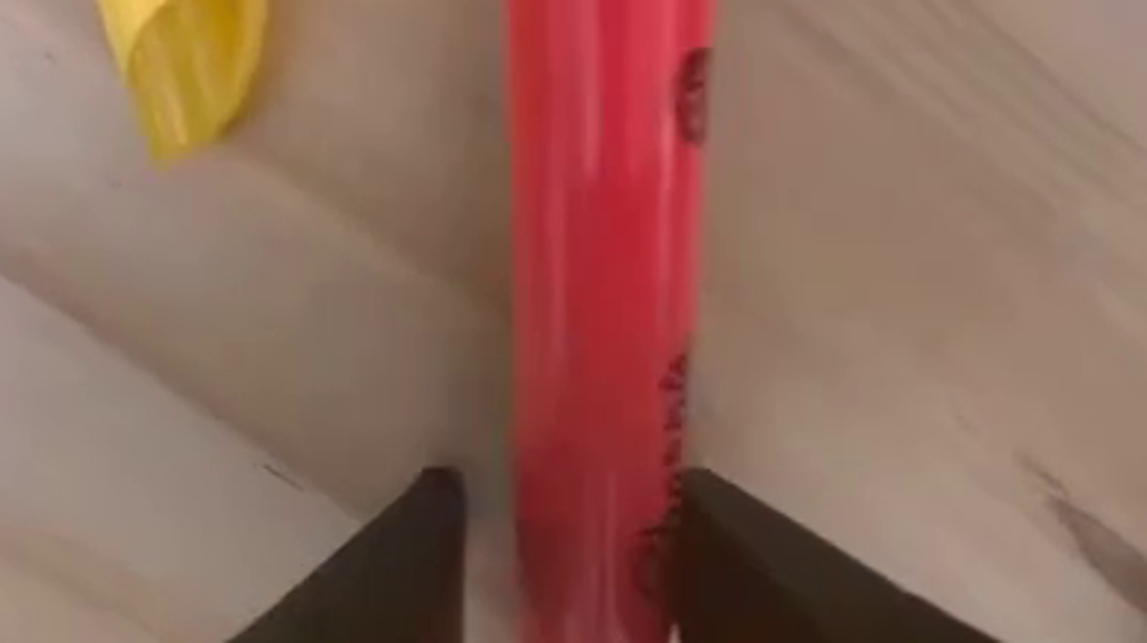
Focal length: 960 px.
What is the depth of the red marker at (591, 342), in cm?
8.8
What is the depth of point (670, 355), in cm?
8.7
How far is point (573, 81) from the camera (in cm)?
7.8
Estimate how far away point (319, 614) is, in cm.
7.0
